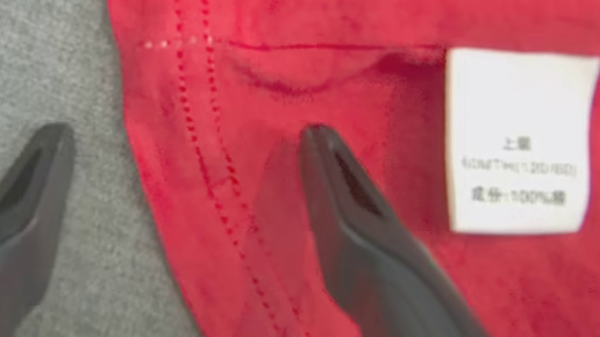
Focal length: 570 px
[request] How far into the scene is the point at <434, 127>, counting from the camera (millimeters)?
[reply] 121 mm
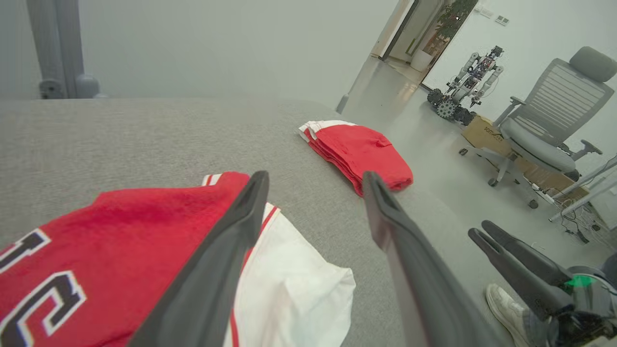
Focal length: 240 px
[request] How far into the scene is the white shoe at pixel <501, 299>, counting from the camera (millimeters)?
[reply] 739 mm
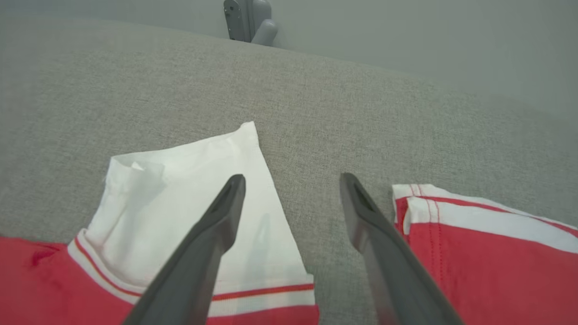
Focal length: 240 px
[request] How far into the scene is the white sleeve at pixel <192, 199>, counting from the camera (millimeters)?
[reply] 163 mm
